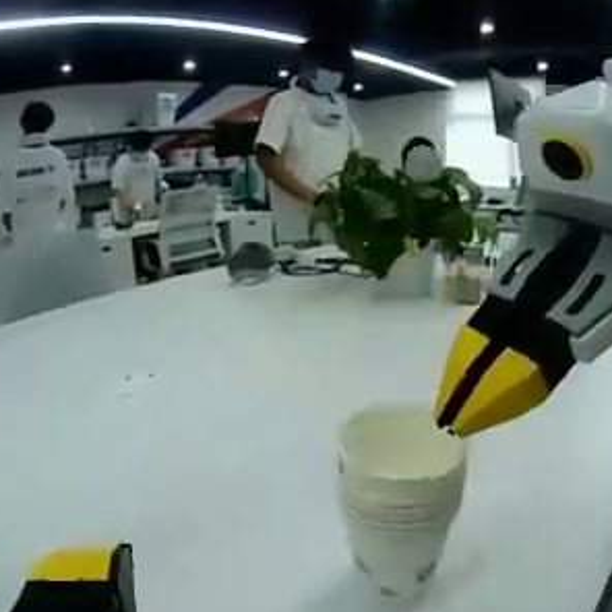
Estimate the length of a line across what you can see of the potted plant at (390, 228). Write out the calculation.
Physical span ≈ 27.2 cm
Edges: (359, 266), (440, 169)
Apparent span = √((440 − 359)² + (266 − 169)²) = 126 px
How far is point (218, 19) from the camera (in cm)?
325.2
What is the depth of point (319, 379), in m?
0.581
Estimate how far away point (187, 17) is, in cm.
304.0
